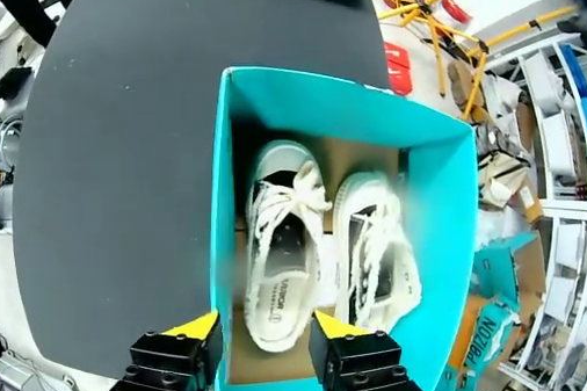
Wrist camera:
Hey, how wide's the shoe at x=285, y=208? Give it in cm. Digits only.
7.1
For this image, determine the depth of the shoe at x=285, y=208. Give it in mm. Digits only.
240
